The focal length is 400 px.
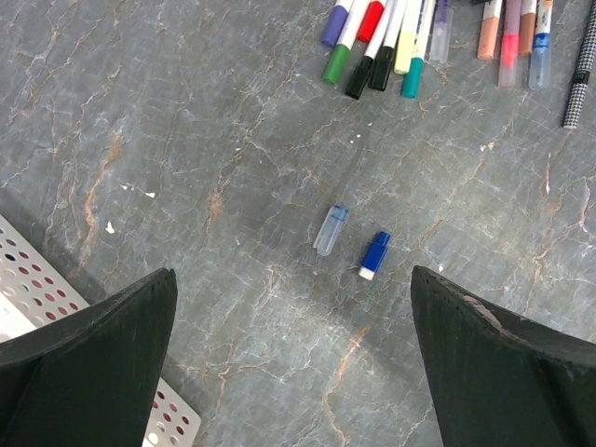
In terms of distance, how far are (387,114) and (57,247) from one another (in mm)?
310

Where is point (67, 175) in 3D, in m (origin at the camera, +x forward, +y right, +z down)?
(0.350, -0.202, -0.042)

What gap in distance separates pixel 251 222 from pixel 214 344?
0.370 ft

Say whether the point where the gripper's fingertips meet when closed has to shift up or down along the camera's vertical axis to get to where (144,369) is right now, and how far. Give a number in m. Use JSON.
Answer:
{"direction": "down", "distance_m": 0.023}

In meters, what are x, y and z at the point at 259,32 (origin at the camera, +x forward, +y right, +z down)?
(0.337, -0.032, -0.161)

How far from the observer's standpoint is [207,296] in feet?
1.153

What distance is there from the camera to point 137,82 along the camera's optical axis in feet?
1.126

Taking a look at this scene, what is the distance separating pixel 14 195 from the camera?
1.158 feet

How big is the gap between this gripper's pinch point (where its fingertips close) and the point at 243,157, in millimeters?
213

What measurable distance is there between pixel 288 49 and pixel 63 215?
242 millimetres

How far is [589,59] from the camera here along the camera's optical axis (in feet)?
1.060

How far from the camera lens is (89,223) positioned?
352mm

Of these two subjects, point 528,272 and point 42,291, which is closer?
point 42,291

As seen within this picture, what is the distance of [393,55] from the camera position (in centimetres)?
32.8

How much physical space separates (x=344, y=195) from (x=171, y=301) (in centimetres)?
22.2

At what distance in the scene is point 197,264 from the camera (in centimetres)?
35.0

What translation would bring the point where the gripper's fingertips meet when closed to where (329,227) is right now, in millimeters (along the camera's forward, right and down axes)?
(188, 28, -16)

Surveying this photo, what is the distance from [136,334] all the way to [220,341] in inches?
10.03

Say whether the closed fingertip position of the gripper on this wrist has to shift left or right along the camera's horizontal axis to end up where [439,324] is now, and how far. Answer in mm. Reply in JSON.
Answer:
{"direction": "right", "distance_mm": 44}

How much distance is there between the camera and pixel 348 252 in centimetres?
34.5

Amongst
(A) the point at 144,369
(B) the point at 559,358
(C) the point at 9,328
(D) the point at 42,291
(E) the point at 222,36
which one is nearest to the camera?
(B) the point at 559,358

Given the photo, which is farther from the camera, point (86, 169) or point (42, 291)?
point (86, 169)

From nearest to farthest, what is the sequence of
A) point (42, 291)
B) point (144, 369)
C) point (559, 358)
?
point (559, 358), point (144, 369), point (42, 291)

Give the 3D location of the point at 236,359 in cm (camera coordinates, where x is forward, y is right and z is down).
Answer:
(35.4, -5.5, 12.0)

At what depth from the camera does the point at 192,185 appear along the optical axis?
34.7 cm

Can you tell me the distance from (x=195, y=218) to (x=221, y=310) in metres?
0.084
